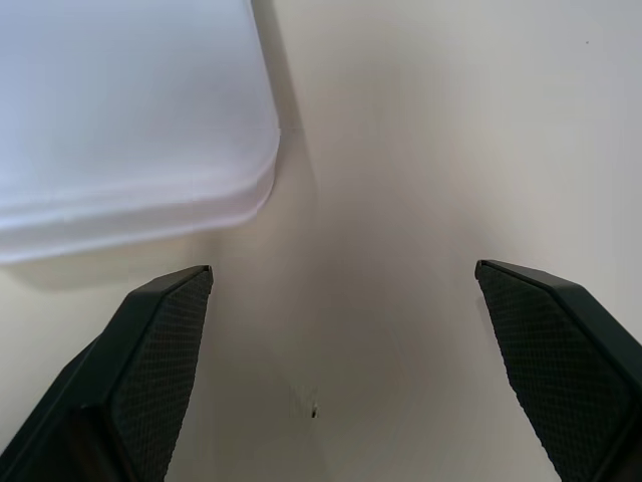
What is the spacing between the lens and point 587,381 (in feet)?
0.21

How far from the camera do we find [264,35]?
0.451 feet

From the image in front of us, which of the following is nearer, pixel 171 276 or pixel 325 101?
pixel 171 276

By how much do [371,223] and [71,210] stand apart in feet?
0.26

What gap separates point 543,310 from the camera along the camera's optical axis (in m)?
0.07

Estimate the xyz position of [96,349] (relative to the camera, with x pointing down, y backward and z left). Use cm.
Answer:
(1.7, -6.1, 3.4)

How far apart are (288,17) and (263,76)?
41mm

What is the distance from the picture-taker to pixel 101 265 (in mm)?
101

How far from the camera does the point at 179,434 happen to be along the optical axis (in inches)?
3.05

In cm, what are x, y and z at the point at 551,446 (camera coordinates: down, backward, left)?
(3.8, -7.3, -4.4)

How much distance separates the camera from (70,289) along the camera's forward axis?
0.10 meters

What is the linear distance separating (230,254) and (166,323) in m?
0.04

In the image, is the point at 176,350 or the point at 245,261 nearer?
the point at 176,350

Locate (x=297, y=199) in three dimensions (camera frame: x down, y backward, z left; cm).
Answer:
(-1.3, -12.1, 0.6)

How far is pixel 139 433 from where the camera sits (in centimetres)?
6.1

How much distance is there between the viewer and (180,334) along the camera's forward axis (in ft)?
0.26

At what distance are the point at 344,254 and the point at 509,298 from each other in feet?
0.15

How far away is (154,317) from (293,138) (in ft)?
0.26

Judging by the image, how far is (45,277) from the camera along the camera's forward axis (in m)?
0.10

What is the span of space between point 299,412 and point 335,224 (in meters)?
0.05

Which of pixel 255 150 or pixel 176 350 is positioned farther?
pixel 255 150
